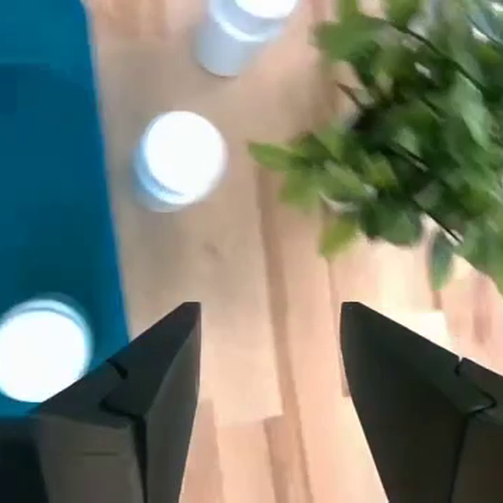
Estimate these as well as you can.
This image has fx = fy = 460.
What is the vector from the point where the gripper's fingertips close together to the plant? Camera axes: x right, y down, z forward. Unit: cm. (7.5, -8.8, 6.4)
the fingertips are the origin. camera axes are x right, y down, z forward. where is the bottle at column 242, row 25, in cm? (-0.8, -12.8, 11.1)
